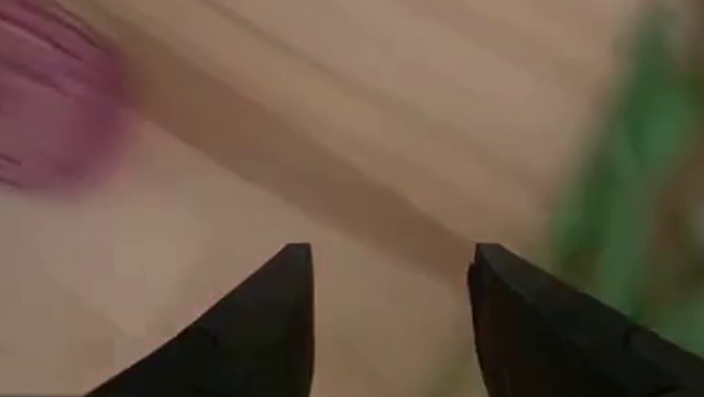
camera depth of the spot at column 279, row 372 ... 2.8 in
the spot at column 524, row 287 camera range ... 3.4 in
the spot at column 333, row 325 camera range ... 8.4 in
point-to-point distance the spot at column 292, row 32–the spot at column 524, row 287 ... 6.3 in
